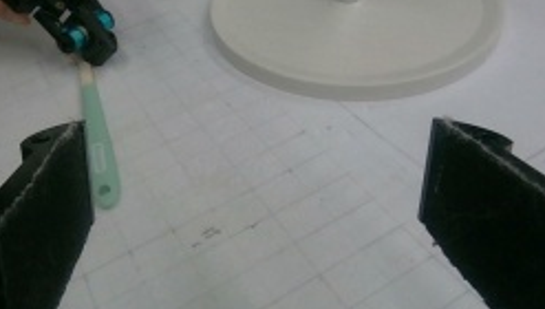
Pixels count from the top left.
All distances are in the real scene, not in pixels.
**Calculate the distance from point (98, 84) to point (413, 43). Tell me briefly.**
Looks like 21.4 cm.

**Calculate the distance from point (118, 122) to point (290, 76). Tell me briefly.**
Looks like 11.3 cm.

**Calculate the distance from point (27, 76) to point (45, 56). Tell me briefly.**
Looks like 2.4 cm.

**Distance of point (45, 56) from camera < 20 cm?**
no

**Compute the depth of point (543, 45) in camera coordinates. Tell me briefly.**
33.0 cm from the camera.

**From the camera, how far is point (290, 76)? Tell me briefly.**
30.3 cm from the camera.

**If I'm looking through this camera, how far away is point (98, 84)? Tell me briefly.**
About 32.4 cm.

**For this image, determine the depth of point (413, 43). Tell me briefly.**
It's about 32.1 cm away.

